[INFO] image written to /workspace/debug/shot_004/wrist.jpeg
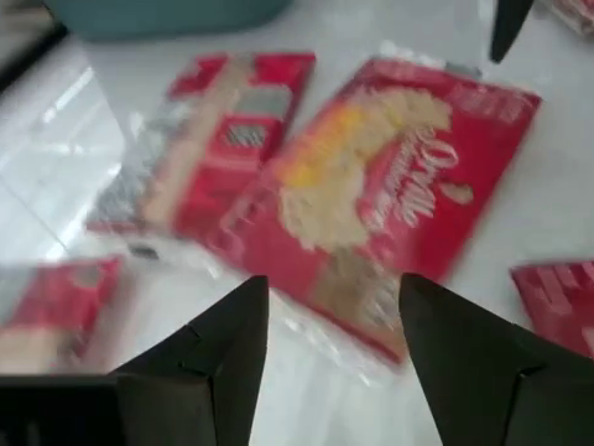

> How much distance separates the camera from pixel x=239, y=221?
I'd say 19.3cm.
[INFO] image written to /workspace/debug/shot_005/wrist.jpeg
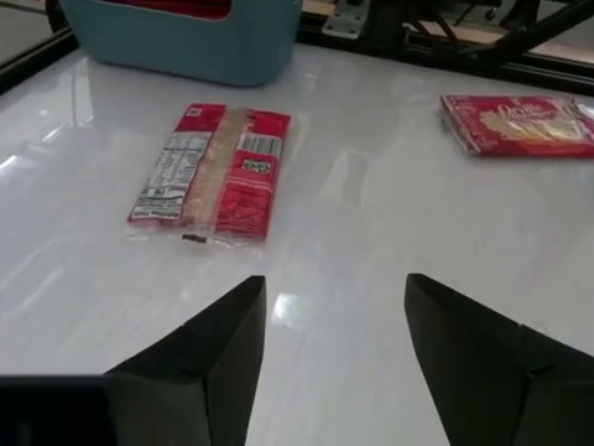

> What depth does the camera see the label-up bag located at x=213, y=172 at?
32.3cm, roughly.
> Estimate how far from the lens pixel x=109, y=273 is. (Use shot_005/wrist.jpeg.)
Roughly 26.6cm from the viewpoint.
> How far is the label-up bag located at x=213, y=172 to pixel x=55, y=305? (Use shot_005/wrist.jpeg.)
My estimate is 14.5cm.
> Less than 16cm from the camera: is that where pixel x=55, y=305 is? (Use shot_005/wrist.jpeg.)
No
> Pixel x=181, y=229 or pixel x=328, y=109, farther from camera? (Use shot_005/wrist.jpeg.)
I think pixel x=328, y=109.
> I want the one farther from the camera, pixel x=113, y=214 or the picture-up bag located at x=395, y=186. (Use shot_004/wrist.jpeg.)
Pixel x=113, y=214 is more distant.
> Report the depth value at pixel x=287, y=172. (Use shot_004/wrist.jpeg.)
Looks like 20.1cm.
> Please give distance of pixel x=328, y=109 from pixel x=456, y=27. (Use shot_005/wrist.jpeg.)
Straight line: 31.0cm.
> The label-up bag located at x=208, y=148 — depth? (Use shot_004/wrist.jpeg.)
It's 23.1cm away.
